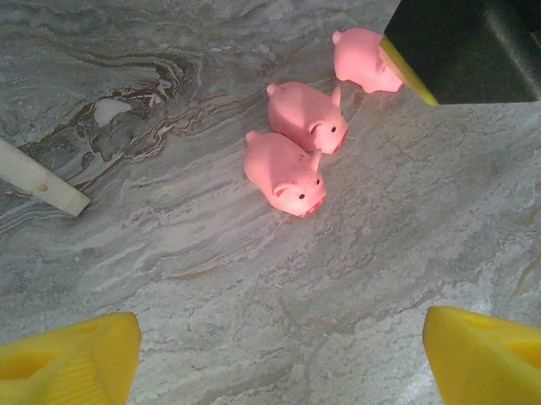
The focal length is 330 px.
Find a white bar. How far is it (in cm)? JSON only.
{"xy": [21, 170], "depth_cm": 12.9}
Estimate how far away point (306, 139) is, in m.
0.174
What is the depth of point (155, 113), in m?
0.198
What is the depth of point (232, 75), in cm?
21.0
